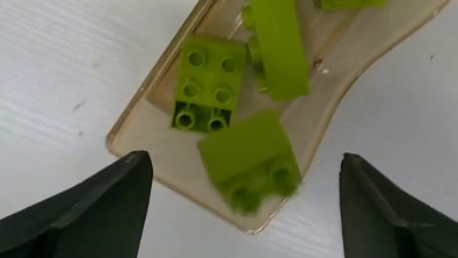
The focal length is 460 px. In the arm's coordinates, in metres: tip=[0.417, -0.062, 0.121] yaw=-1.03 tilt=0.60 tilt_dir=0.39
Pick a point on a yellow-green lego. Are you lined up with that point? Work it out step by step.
Yellow-green lego: pixel (270, 16)
Going straight down, the gripper lands at: (226, 99)
Error right in the image ≈ 0.020 m
Error up in the image ≈ 0.041 m
Image right, in the arm's axes = (cos(yaw), sin(yaw)) = (cos(-1.03), sin(-1.03)) = (0.515, -0.857)
Image up, in the arm's axes = (-sin(yaw), cos(yaw)) = (0.857, 0.515)
Move = error right × image right + error up × image up = 0.020 × (0.515, -0.857) + 0.041 × (0.857, 0.515) = (0.045, 0.004) m
New position = tip + move = (0.417, -0.062) + (0.045, 0.004) = (0.462, -0.058) m
Length of the move = √(0.045² + 0.004²) = 0.045 m
Lined up (within 0.02 m)? 0.045 ≥ 0.02, so no
